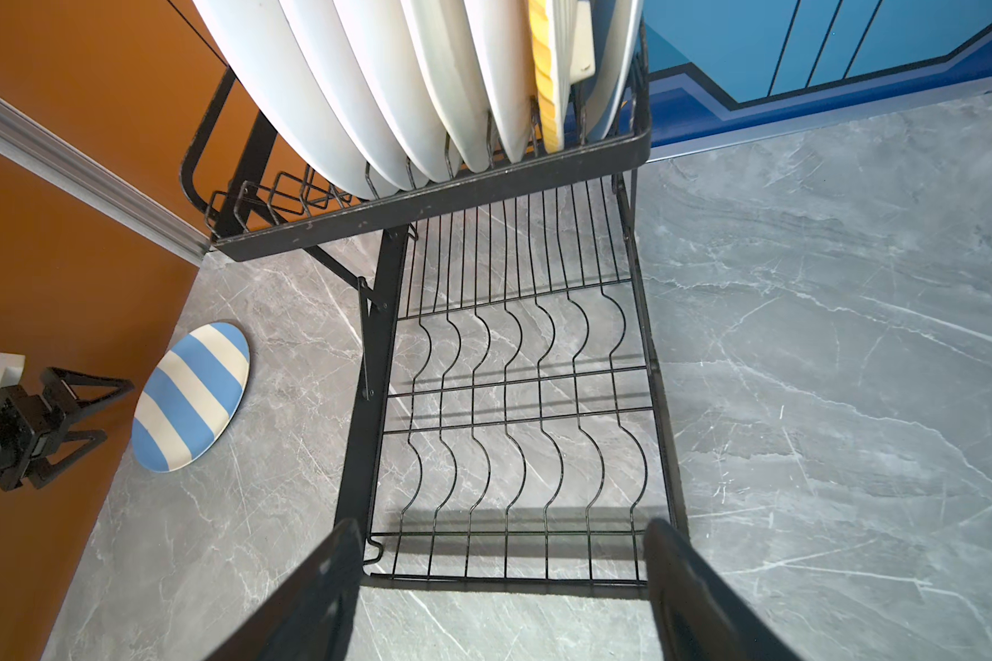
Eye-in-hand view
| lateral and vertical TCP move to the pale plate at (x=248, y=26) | Left 0.099 m, up 0.120 m |
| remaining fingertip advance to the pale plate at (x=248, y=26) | 0.114 m |
